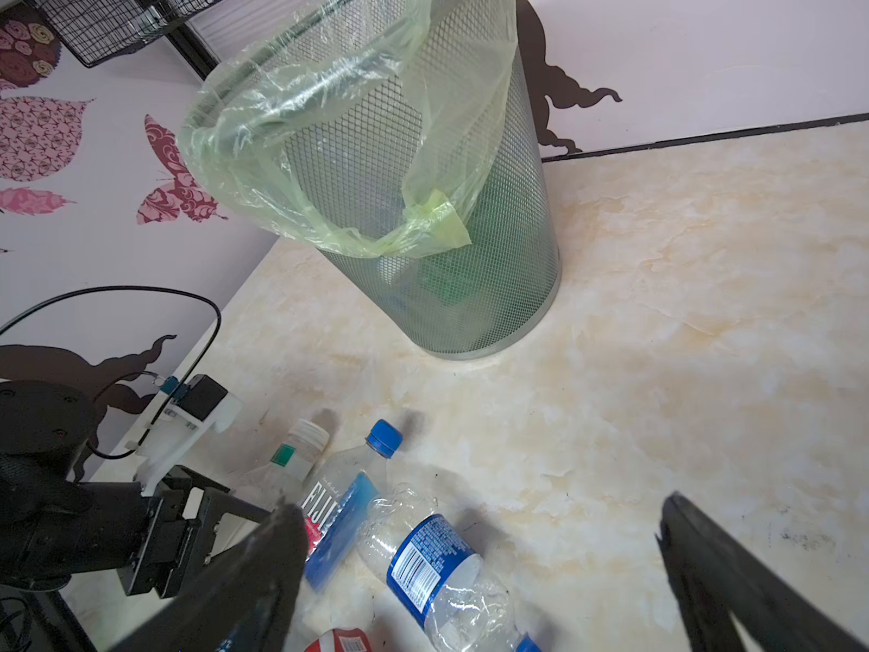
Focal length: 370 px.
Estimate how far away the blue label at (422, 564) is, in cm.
26.0
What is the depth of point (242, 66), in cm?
33.0
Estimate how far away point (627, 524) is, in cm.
26.9
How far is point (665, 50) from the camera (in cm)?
45.1
